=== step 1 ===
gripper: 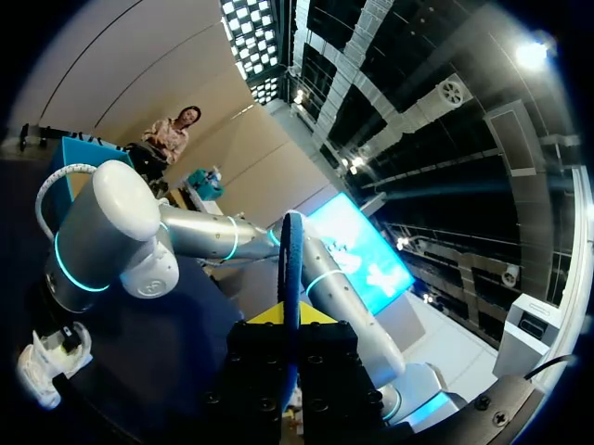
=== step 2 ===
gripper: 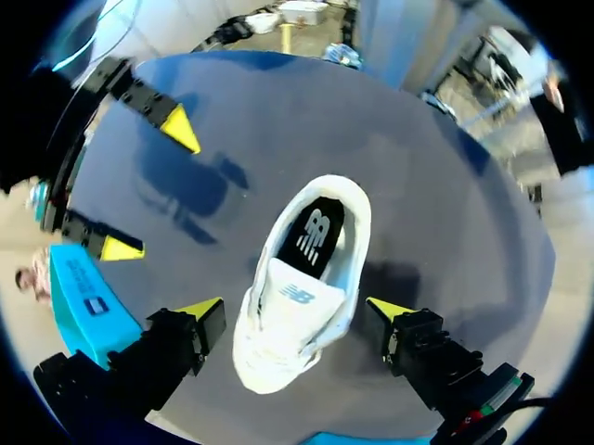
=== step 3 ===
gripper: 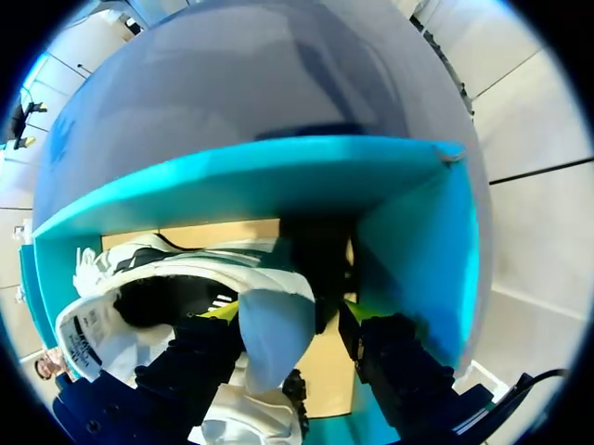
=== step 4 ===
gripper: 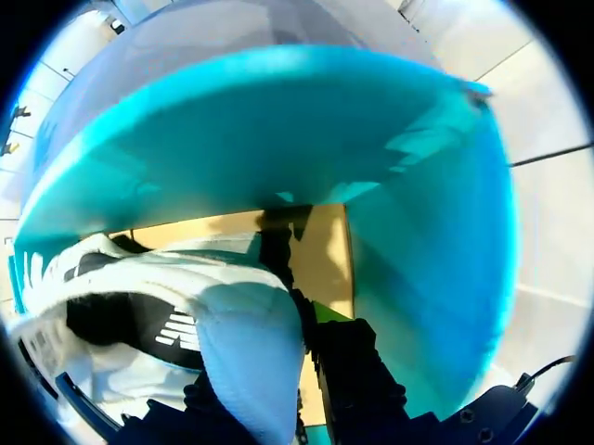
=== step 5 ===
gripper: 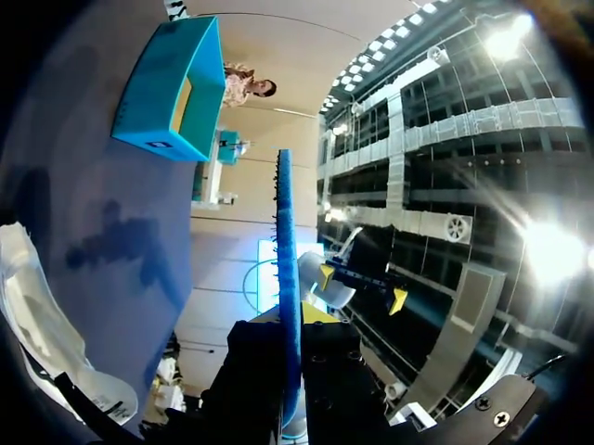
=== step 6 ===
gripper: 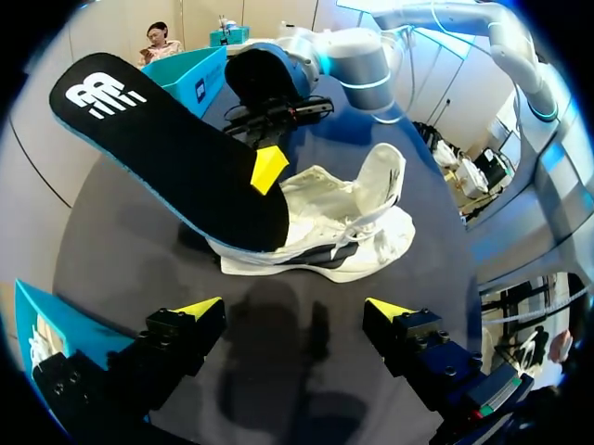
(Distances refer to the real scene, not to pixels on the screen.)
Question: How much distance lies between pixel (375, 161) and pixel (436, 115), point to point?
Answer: ~8.5 ft.

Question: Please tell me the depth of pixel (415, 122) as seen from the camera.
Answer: ~6.0 ft.

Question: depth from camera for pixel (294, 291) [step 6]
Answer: ~0.8 ft.

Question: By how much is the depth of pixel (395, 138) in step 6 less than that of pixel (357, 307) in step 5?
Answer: 15.4 ft.

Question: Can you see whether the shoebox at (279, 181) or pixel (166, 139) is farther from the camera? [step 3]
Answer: Pixel (166, 139).

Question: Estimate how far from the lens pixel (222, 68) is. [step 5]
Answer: ~1.4 ft.

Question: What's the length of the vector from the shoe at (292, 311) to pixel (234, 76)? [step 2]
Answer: ~1.4 ft.

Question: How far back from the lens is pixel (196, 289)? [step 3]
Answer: ~0.5 ft.

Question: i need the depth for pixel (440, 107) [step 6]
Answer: ~5.0 ft.

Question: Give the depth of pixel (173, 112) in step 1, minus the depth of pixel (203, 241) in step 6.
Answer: 4.6 ft.

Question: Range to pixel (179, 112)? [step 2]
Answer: ~0.3 ft.

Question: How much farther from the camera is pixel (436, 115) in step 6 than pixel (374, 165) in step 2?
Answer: 4.6 ft.

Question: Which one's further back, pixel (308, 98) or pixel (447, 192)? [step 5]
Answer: Pixel (447, 192).

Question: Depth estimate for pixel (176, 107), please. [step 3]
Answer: ~0.6 ft.

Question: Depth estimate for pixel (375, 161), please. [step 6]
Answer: ~0.5 ft.

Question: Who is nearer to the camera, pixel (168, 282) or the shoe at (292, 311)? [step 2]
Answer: The shoe at (292, 311).

